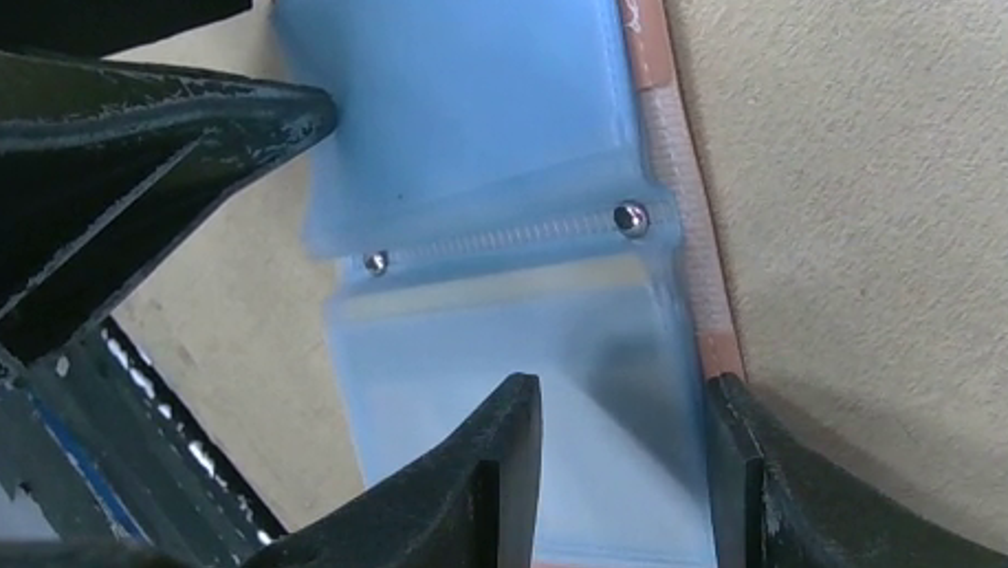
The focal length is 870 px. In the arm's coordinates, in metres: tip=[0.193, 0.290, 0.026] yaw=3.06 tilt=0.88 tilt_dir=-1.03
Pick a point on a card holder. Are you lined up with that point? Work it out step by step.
Card holder: at (485, 164)
Where the gripper would land if lowered vertically: (656, 374)
Error right in the image ≈ -0.039 m
Error up in the image ≈ 0.037 m
Image right, in the arm's axes = (cos(yaw), sin(yaw)) = (cos(3.06), sin(3.06)) = (-0.997, 0.082)
Image up, in the arm's axes = (-sin(yaw), cos(yaw)) = (-0.082, -0.997)
Move = error right · image right + error up · image up = -0.039 · (-0.997, 0.082) + 0.037 · (-0.082, -0.997) = (0.036, -0.040) m
New position = tip + move = (0.193, 0.290) + (0.036, -0.040) = (0.229, 0.250) m
Length of the move = √(0.036² + (-0.040)²) = 0.054 m
Lined up (within 0.02 m)? 0.054 ≥ 0.02, so no
